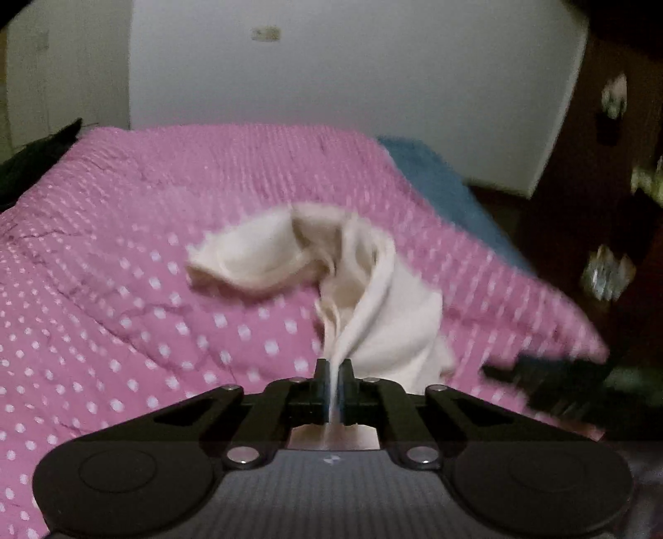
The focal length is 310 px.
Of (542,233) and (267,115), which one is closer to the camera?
(267,115)

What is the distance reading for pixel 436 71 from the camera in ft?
5.15

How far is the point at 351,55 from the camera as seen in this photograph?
1.46 metres

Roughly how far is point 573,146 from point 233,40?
2576 millimetres

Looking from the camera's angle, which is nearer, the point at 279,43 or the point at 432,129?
the point at 279,43

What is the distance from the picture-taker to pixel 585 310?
1.42 meters

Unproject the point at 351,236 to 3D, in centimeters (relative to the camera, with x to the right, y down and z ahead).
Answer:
(1.3, -4.4, 24.2)

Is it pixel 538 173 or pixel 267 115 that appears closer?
pixel 267 115

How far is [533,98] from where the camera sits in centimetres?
169.8

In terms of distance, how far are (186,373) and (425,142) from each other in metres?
2.21

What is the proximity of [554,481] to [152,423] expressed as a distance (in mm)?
94

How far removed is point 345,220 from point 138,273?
8.30 inches

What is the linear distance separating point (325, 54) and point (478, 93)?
1.11m

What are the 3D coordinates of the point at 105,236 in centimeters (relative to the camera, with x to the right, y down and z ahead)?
(-32.8, -7.9, 34.8)

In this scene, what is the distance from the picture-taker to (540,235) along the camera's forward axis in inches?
84.46

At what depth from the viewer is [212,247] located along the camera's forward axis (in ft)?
0.81

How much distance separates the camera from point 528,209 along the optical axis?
2.38 m

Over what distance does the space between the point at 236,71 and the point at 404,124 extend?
1.15 meters

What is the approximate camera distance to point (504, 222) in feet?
7.61

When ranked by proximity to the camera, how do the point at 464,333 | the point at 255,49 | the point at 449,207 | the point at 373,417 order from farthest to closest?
1. the point at 255,49
2. the point at 449,207
3. the point at 464,333
4. the point at 373,417

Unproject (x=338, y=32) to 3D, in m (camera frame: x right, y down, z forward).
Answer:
(0.024, -1.528, 1.337)

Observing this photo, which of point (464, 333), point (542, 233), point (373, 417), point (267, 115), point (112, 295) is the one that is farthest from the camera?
point (542, 233)

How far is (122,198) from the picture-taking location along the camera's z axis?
0.45 meters
